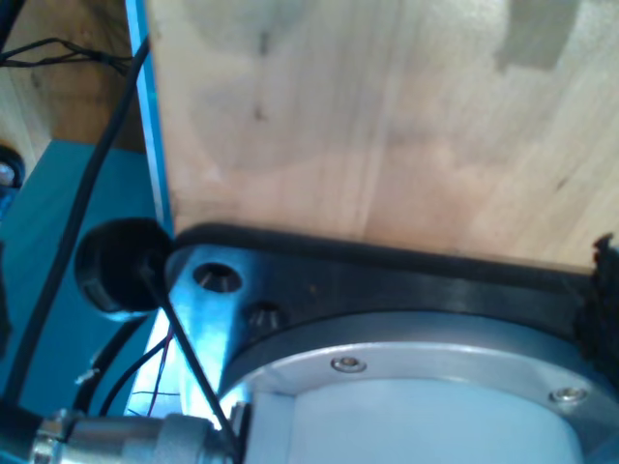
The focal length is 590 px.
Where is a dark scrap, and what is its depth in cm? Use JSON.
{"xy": [605, 290], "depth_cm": 12.6}
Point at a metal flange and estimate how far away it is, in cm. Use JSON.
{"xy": [406, 361], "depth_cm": 13.9}
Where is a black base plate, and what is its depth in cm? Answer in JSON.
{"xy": [388, 275], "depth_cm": 13.2}
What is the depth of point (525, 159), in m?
0.110
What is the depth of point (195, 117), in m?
0.111
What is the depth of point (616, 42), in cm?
9.2
